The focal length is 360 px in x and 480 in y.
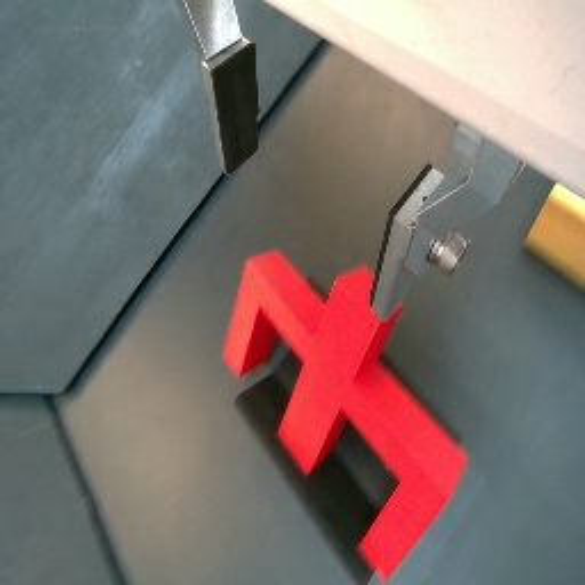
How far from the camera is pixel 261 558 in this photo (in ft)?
0.839

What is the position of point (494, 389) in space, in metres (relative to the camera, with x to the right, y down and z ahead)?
(0.142, 0.050, 0.240)

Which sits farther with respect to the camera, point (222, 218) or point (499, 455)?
point (222, 218)

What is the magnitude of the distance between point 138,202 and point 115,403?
5.56 inches

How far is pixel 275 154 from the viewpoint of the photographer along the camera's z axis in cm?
34.5

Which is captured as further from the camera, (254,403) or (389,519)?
(254,403)

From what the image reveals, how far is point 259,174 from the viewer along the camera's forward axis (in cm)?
34.4

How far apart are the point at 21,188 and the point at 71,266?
2.46 inches

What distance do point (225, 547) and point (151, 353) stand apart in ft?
0.469

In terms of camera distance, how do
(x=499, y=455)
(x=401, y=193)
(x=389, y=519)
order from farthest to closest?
(x=401, y=193)
(x=499, y=455)
(x=389, y=519)

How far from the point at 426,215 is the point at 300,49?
0.975 ft

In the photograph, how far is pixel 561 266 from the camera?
0.242m

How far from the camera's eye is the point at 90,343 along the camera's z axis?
1.105 feet

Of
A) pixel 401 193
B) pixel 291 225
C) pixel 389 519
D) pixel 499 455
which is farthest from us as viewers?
pixel 291 225

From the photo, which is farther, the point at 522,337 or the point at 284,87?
the point at 284,87

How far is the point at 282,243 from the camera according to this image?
31.8 cm

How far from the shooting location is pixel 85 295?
0.331 metres

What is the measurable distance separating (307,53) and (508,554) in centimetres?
34.9

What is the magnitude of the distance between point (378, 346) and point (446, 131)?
177 millimetres

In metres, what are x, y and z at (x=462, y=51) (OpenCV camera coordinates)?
(0.034, -0.035, 0.069)

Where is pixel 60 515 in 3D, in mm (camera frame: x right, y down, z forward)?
(-186, 139, 292)

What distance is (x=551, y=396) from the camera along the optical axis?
0.752 feet

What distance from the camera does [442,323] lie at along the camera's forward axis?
0.261m
